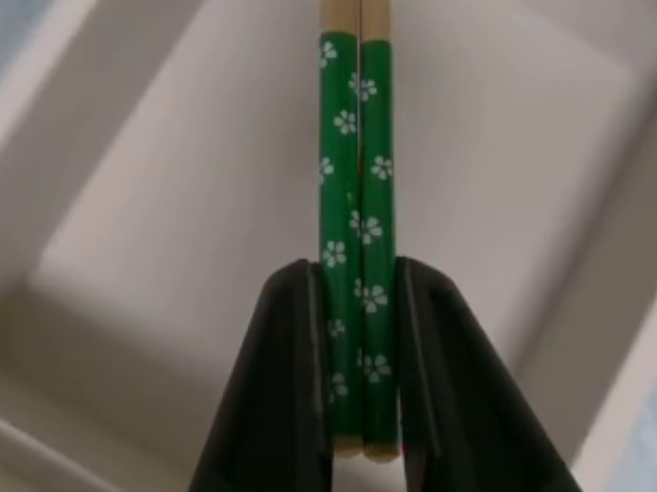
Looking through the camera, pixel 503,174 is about 20 in away.
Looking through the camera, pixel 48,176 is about 16 in away.
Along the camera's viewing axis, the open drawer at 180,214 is 19 in out.
